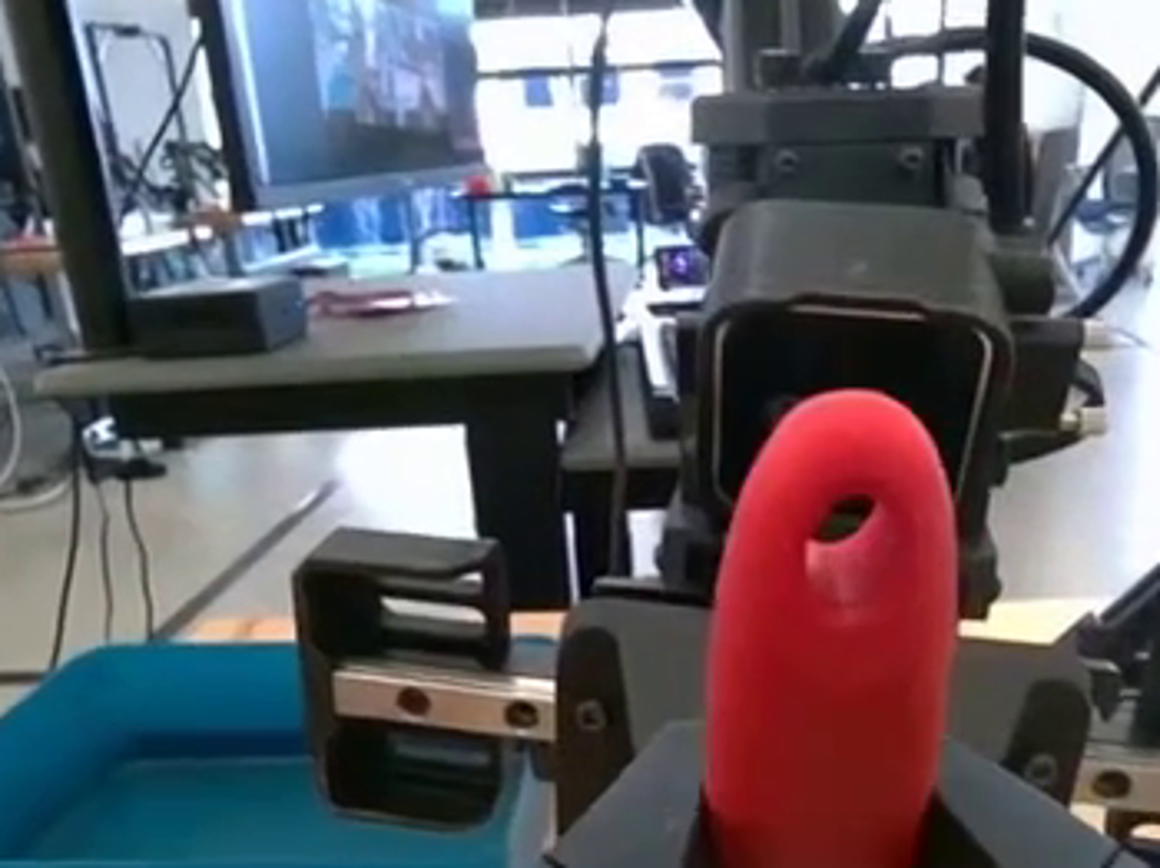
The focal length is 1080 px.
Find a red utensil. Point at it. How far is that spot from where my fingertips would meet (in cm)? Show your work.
Where the fingertips would meet: pixel (781, 758), depth ≈ 11.0 cm
Red utensil: pixel (840, 611), depth ≈ 7.7 cm
Ahead = object depth − fingertip depth = 7.7 − 11.0 = -3.3 cm
Right of the fingertips ≈ 0.1 cm
Down from the fingertips ≈ -1.6 cm
Total distance = √(ahead² + right² + down²) = √((-3.3)² + 0.1² + (-1.6)²) = 3.7 cm
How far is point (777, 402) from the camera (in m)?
0.176
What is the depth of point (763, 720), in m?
0.081
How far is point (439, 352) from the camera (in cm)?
84.5
